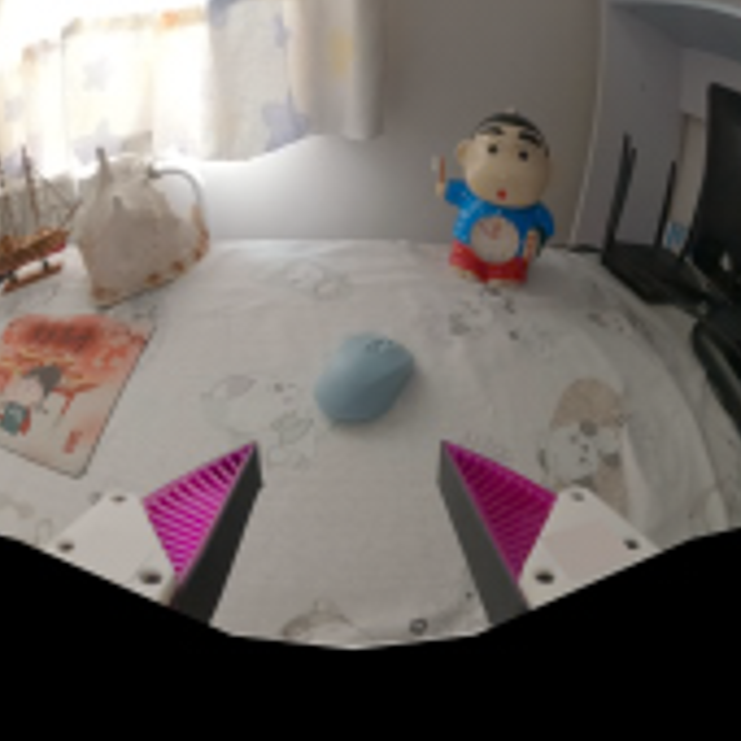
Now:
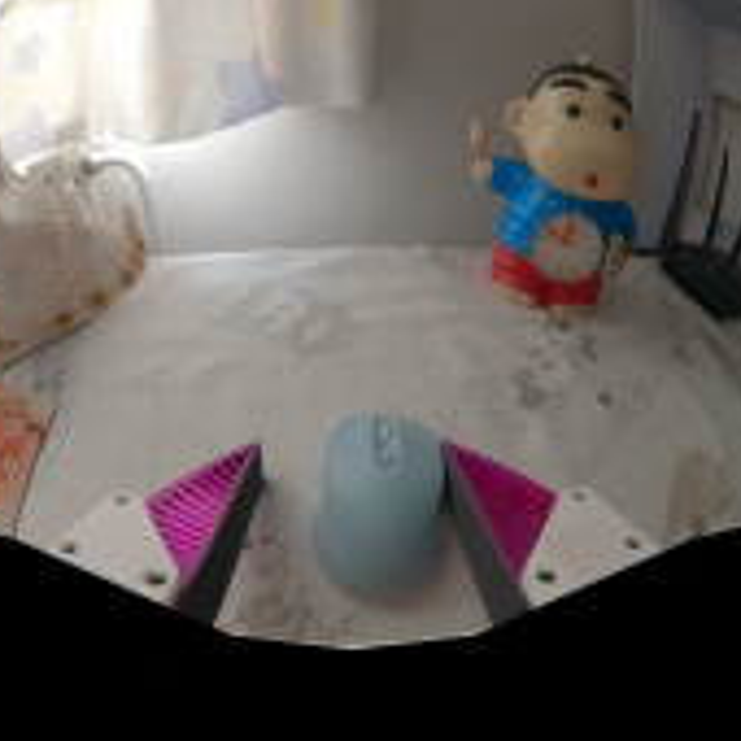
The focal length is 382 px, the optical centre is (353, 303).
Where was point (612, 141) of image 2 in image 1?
[519, 168]
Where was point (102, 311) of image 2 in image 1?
[181, 274]
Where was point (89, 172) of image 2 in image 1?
[153, 176]
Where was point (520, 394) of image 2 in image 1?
[451, 326]
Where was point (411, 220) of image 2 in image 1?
[407, 225]
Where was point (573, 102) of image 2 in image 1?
[493, 143]
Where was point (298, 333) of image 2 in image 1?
[316, 289]
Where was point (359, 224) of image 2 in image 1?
[366, 227]
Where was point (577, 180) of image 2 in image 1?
[492, 194]
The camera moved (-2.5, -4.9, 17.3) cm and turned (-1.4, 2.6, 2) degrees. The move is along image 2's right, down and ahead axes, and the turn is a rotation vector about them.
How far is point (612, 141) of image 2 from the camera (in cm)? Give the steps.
Match in image 1: (519, 168)
Lens distortion: too large to triangulate
Depth ≈ 20.6 cm
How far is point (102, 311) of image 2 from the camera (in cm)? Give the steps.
Match in image 1: (181, 274)
Lens distortion: too large to triangulate
Depth ≈ 29.6 cm
